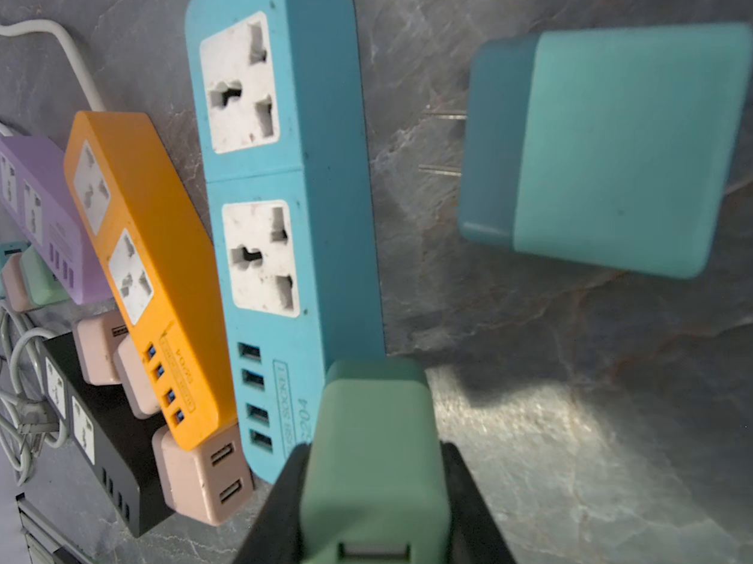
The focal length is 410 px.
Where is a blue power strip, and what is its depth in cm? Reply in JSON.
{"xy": [270, 23], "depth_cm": 11.2}
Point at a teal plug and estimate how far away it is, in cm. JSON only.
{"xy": [603, 121], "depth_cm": 7.2}
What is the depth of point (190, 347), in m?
0.165
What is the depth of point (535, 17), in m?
0.101
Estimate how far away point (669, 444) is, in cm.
9.7
